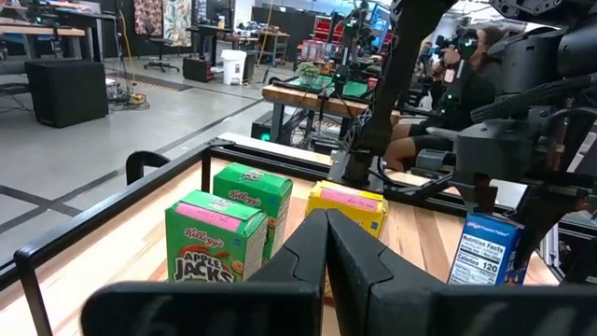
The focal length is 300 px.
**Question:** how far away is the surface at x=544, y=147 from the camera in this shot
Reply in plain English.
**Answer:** The z-distance from the camera to the surface at x=544, y=147 is 246mm.

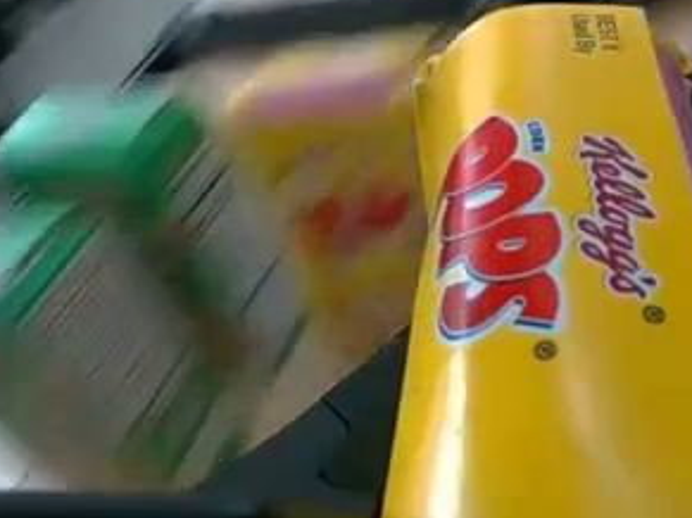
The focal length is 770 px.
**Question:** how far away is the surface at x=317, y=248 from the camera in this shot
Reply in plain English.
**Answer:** The z-distance from the camera to the surface at x=317, y=248 is 292mm.

